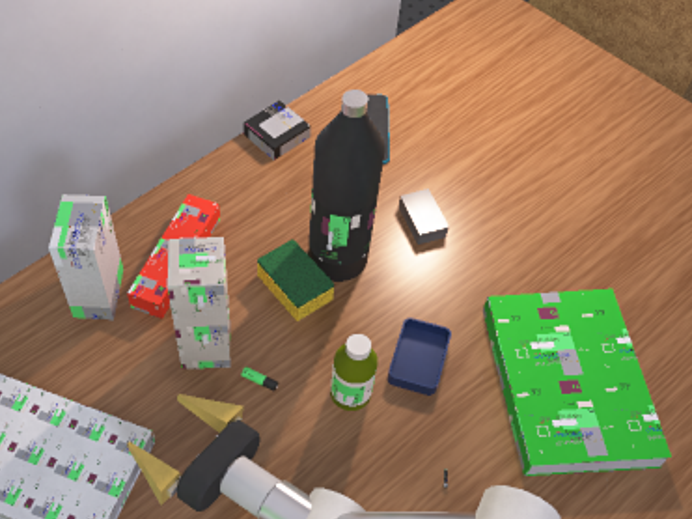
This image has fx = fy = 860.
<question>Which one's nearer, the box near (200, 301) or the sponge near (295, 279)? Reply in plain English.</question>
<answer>The box, by the look of it.</answer>
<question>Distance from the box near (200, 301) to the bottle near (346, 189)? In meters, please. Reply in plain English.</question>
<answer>Looks like 0.23 m.</answer>
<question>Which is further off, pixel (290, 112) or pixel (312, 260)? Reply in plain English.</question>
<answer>The farther one is pixel (290, 112).</answer>
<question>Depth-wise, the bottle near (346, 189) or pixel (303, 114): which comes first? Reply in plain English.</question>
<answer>Going with the bottle near (346, 189).</answer>
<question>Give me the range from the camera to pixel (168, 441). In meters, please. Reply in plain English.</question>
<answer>Depth: 1.09 m.</answer>
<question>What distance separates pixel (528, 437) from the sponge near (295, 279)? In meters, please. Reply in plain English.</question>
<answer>It's about 0.37 m.</answer>
